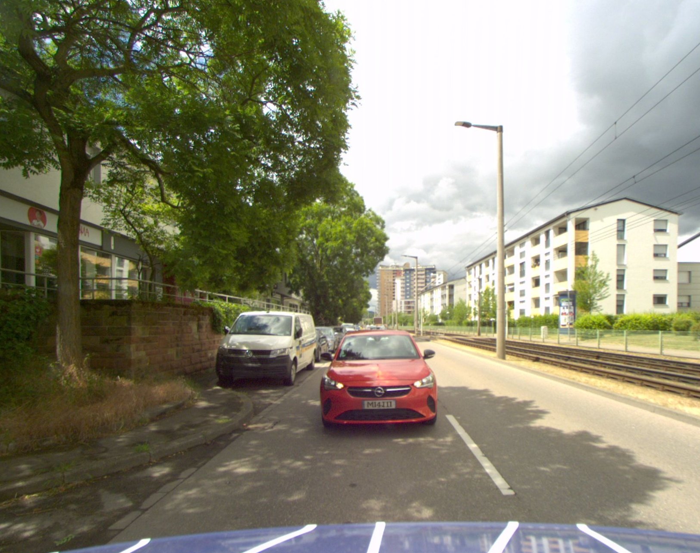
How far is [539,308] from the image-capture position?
48.5 m

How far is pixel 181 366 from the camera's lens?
9919 millimetres

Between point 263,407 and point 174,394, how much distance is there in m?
1.71

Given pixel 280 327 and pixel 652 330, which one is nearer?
pixel 280 327

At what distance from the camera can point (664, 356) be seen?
53.6 ft

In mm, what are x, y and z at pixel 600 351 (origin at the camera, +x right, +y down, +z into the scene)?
(13866, 4131, 20286)

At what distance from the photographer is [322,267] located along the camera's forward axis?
124ft

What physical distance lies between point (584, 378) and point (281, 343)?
8.95 metres

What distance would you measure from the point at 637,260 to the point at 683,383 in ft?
126

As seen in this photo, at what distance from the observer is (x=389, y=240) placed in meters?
32.5

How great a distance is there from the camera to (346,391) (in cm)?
513

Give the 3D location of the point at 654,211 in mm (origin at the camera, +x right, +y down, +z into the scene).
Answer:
(33086, -6997, 41346)

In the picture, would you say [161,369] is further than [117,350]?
Yes

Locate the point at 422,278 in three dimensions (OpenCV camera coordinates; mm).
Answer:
(8969, 381, 47727)

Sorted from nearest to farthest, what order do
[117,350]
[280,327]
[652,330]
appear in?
[117,350]
[280,327]
[652,330]

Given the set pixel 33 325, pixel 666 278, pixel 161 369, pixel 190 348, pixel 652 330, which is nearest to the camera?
pixel 33 325

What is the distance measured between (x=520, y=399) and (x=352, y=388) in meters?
4.47

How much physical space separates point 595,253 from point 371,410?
37923 millimetres

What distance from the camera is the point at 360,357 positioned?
813 centimetres

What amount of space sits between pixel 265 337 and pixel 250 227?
4.99 meters

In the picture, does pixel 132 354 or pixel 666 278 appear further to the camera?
pixel 666 278

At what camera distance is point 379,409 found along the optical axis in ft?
16.2

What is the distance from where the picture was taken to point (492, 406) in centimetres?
721
